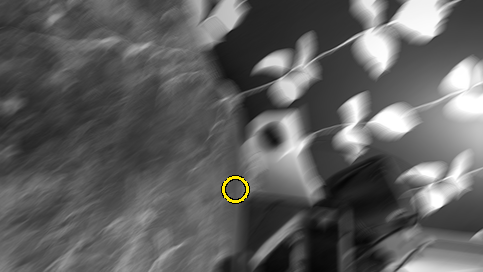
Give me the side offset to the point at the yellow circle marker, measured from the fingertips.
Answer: left by 0.2 cm
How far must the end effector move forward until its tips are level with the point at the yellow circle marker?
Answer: 1.3 cm
